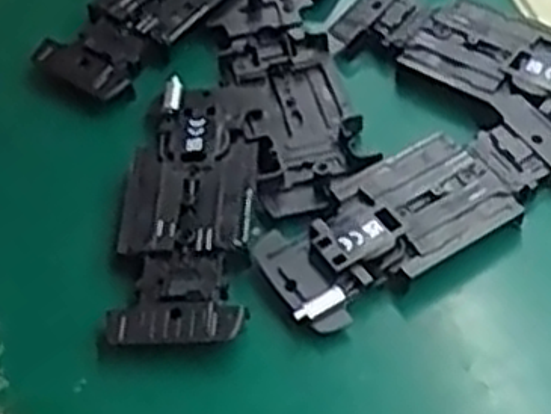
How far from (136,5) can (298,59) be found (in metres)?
0.074

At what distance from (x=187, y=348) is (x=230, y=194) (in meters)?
0.064

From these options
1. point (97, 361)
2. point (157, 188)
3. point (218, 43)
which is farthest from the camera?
point (218, 43)

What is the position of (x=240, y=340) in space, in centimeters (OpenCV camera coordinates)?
(-1.2, 4.4, 33.8)

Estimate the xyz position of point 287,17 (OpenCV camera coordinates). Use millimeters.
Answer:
(5, -81, 449)

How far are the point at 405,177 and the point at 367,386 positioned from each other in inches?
3.15

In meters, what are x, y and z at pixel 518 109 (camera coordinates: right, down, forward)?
(0.093, -0.037, 0.395)

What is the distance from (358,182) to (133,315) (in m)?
0.094

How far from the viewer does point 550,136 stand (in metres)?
0.386

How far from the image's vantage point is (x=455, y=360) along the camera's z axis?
34.2cm

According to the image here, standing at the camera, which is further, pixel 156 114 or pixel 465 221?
pixel 156 114

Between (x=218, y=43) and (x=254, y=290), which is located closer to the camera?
(x=254, y=290)

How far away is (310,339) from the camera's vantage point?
1.118ft

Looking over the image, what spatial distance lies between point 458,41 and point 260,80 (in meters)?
0.082

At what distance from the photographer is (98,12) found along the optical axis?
452 millimetres

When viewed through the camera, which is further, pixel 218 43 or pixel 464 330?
pixel 218 43

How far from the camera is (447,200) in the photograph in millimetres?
365

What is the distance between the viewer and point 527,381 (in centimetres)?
33.7

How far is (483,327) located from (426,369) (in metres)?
0.027

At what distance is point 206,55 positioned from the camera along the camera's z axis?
433 millimetres

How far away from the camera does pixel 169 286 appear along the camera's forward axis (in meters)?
0.348

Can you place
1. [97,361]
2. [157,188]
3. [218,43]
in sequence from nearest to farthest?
[97,361] < [157,188] < [218,43]

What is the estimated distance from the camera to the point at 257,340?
1.114 ft
